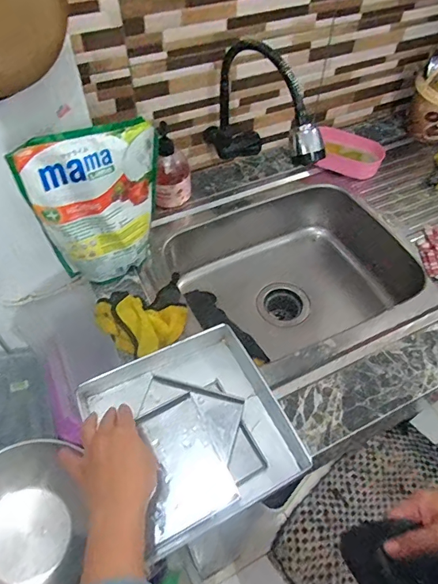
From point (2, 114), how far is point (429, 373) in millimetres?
695

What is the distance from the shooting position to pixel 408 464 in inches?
52.38

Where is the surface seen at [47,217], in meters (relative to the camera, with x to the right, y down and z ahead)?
(-0.247, -0.107, 0.616)

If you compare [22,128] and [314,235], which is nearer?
[22,128]

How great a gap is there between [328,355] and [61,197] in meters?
0.460

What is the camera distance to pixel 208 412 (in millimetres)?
563

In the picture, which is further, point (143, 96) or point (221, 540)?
point (221, 540)

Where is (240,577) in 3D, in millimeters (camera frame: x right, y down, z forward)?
(56, 737, 1137)

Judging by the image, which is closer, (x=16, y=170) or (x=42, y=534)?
(x=16, y=170)

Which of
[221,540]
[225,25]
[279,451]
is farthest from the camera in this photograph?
[221,540]

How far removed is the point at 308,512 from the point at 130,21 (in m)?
1.259

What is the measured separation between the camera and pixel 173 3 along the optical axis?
2.092 feet

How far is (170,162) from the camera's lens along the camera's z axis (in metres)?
0.789

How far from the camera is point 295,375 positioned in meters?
0.671

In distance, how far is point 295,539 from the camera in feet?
3.900

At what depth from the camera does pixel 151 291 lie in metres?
0.715

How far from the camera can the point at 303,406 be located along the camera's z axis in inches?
23.67

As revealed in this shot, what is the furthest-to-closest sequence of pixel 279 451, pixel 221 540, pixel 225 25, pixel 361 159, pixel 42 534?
pixel 221 540 → pixel 361 159 → pixel 225 25 → pixel 42 534 → pixel 279 451

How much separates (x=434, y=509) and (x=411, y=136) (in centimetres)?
88.4

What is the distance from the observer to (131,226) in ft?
2.255

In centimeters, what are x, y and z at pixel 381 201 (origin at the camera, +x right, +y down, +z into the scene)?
(33.8, -18.9, 87.8)

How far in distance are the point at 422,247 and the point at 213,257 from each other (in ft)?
1.448

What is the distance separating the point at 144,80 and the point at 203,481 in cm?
61.8
